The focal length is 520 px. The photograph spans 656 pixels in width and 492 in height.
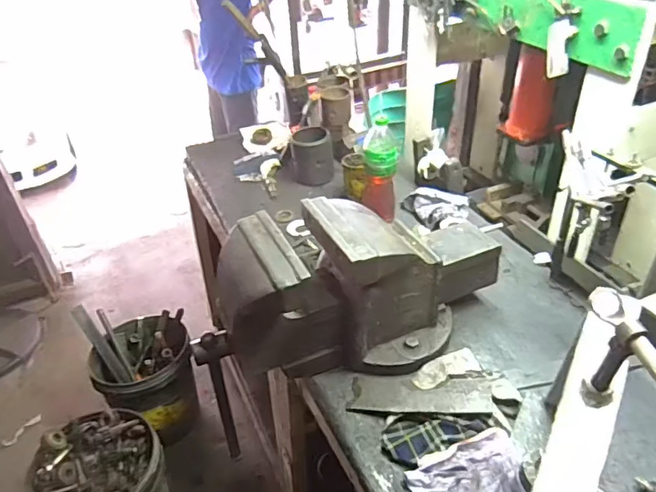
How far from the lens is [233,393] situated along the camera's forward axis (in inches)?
72.69

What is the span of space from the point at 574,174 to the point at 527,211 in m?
0.628

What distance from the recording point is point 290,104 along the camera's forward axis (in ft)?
5.615

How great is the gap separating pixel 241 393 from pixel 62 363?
793 millimetres

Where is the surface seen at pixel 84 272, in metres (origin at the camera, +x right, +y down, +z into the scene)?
(-1.188, 0.128, 2.581)

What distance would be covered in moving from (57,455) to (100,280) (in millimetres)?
1225

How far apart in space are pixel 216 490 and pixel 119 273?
1.350m

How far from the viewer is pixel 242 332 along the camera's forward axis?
803 millimetres

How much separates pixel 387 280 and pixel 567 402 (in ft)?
1.201

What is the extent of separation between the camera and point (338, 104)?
4.663ft

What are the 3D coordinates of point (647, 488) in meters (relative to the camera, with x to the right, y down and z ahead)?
(0.430, 0.327, 0.700)

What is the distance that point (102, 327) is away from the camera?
170.7 centimetres

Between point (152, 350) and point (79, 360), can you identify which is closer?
point (152, 350)

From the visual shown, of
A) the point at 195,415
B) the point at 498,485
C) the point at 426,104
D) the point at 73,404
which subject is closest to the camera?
the point at 498,485

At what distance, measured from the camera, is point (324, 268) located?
3.080 feet

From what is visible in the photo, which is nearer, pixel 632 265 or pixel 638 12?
pixel 638 12

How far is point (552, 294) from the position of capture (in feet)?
3.537

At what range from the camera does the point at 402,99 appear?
5.874ft

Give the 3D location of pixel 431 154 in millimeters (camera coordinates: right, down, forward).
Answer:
(263, -231, 1314)

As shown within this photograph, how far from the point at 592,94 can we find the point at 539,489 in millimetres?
842

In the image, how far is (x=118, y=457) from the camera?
1.368 meters

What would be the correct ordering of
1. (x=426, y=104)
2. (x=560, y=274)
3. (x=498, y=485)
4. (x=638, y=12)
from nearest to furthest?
(x=498, y=485) → (x=638, y=12) → (x=560, y=274) → (x=426, y=104)

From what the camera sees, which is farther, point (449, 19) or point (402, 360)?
point (449, 19)
